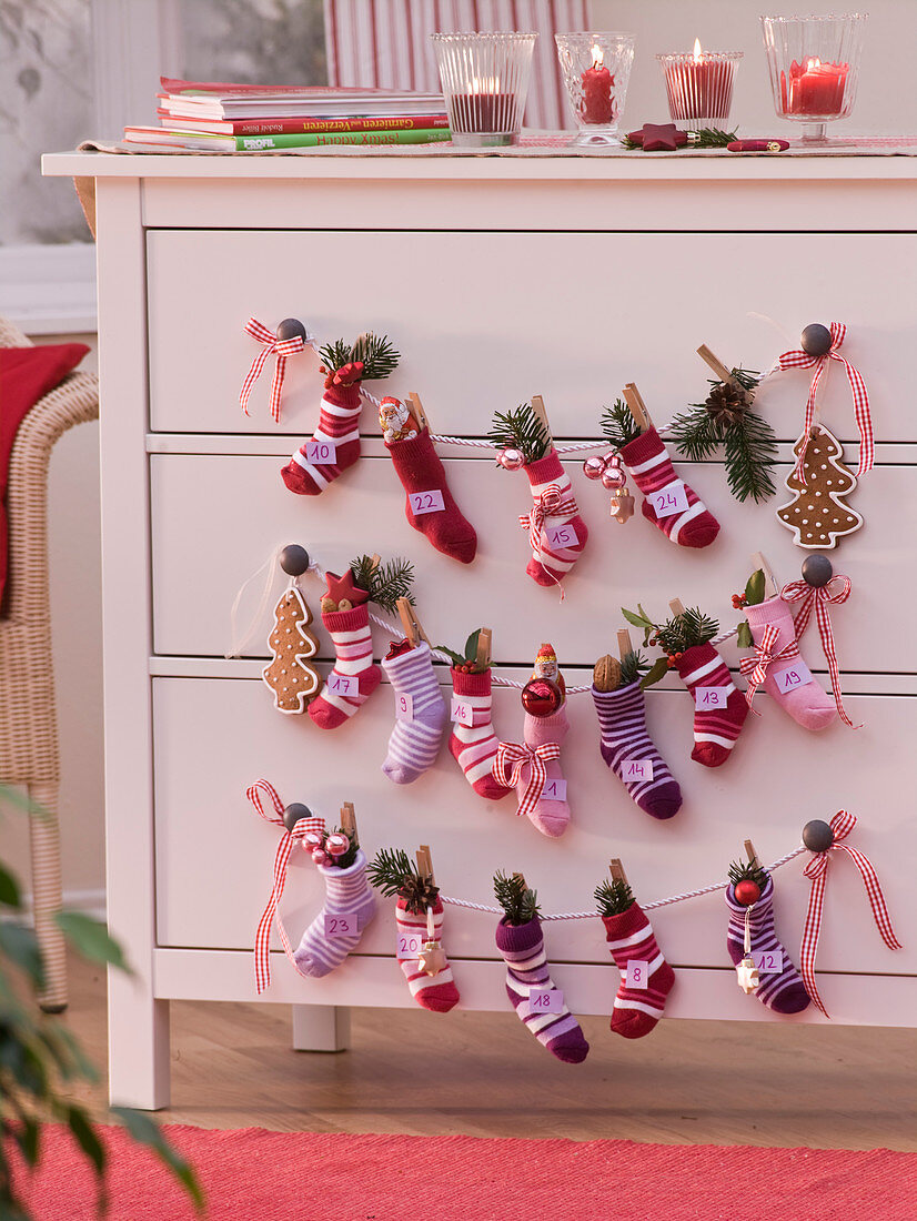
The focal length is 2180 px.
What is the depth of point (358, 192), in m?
2.17
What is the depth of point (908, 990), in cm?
220.1
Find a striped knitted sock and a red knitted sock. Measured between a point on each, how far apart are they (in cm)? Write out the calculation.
Striped knitted sock: pixel (635, 752), depth ~ 218.1 cm
Red knitted sock: pixel (431, 497), depth ~ 217.2 cm
Gap across the image ~ 32.6 cm
Depth gap = 218.1 - 217.2 = 0.9 cm
Total distance = sqrt(gap across the image**2 + depth gap**2) = sqrt(32.6**2 + 0.9**2) = 32.6 cm
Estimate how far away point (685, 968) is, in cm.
223.2
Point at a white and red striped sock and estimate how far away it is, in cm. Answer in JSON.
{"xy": [563, 523], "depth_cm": 216.2}
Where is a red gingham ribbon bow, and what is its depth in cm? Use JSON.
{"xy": [817, 900], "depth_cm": 219.3}
